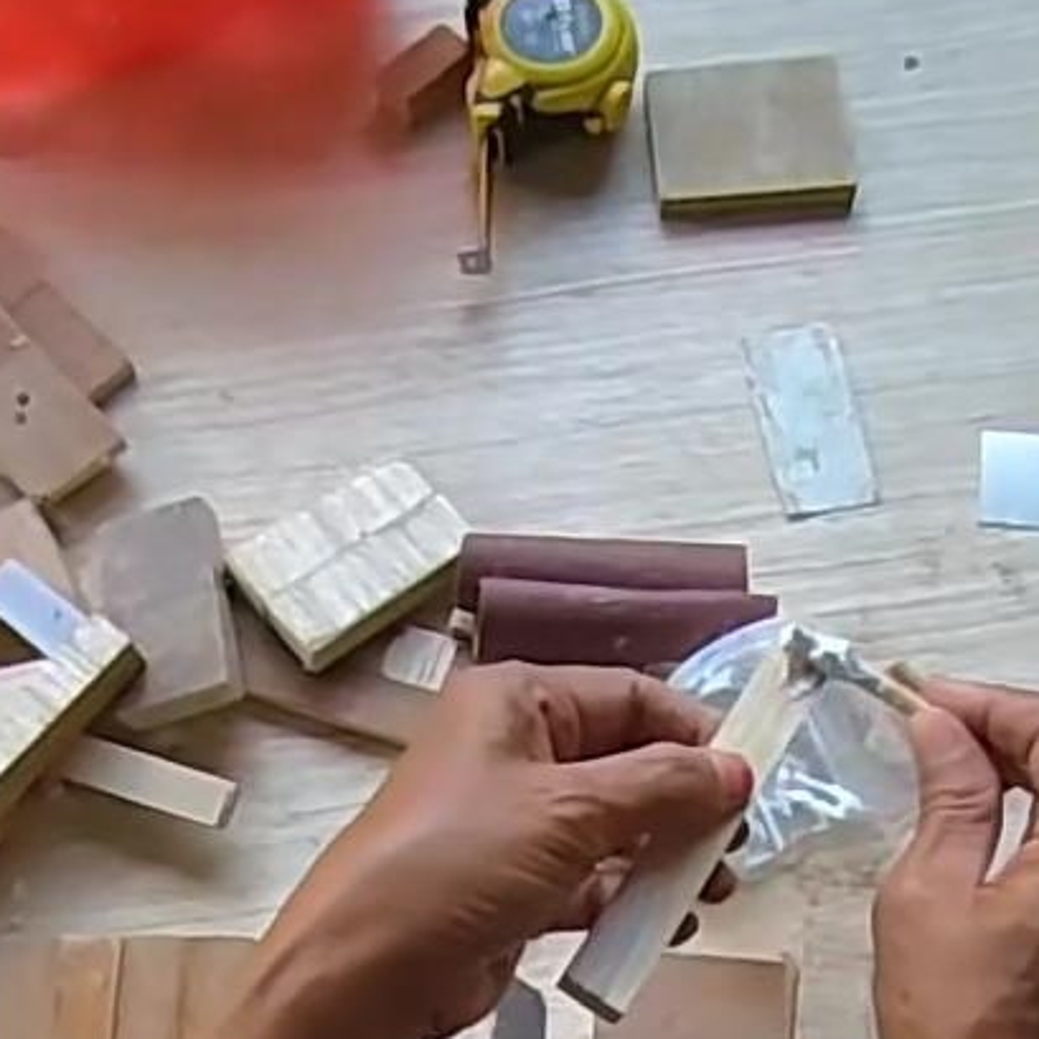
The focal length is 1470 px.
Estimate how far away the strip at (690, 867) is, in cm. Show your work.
Endpoints: (811, 640), (581, 1004)
Physical size ~ 10.1 cm
Size in the image = sqrt((811 - 581)**2 + (1004 - 640)**2) = 431 px
Depth = focal length * physical size / size in the image = 1470 * 10.1 / 431 = 34.4 cm
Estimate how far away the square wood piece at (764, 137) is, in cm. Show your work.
Endpoints: (647, 139), (854, 139)
Physical size ~ 8.5 cm
Size in the image = 854 - 647 = 207 px
Depth = focal length * physical size / size in the image = 1470 * 8.5 / 207 = 60.4 cm
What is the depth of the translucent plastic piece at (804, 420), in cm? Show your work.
Endpoints: (785, 327), (829, 514)
Physical size ~ 7.5 cm
Size in the image = sqrt((829 - 785)**2 + (514 - 327)**2) = 192 px
Depth = focal length * physical size / size in the image = 1470 * 7.5 / 192 = 57.4 cm
